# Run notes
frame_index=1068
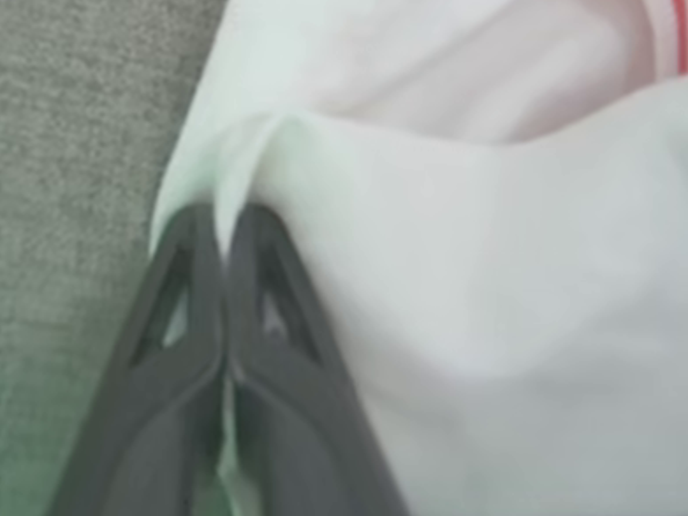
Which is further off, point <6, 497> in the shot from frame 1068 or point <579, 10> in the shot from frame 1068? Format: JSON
{"answer": "point <579, 10> in the shot from frame 1068"}
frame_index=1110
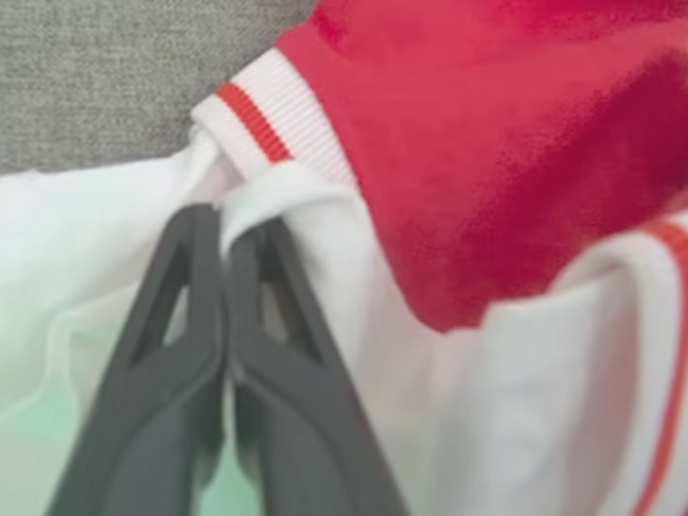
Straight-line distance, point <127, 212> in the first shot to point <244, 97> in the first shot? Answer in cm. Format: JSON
{"answer_cm": 1.9}
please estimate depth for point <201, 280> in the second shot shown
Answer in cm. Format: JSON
{"answer_cm": 8.3}
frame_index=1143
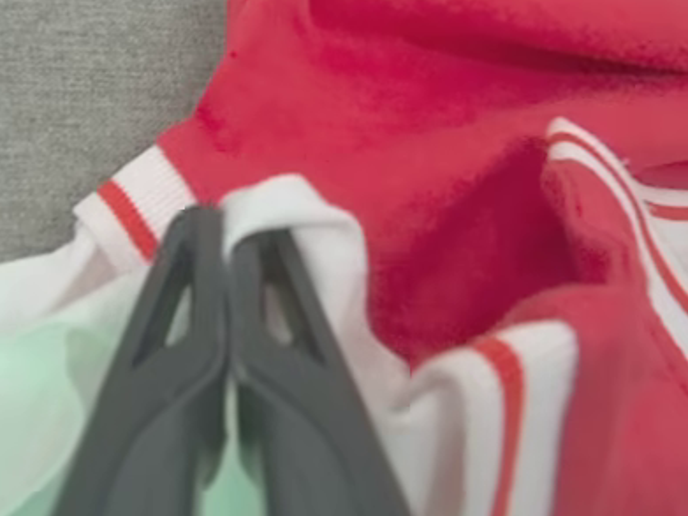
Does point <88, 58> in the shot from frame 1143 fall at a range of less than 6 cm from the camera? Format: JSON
{"answer": false}
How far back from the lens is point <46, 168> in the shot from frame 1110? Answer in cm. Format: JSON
{"answer_cm": 13.1}
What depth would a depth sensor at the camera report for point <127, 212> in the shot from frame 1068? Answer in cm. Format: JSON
{"answer_cm": 9.9}
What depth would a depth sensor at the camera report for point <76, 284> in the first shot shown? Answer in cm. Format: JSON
{"answer_cm": 9.6}
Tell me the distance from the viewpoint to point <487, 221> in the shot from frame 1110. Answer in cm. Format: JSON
{"answer_cm": 14.0}
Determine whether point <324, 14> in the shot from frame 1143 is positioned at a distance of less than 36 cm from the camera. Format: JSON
{"answer": true}
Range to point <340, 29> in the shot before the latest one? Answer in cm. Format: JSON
{"answer_cm": 14.5}
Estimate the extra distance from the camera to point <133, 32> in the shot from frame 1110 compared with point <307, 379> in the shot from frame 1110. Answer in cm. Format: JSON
{"answer_cm": 6.9}
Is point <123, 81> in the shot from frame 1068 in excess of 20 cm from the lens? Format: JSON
{"answer": false}
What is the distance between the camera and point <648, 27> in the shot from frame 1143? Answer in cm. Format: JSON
{"answer_cm": 19.9}
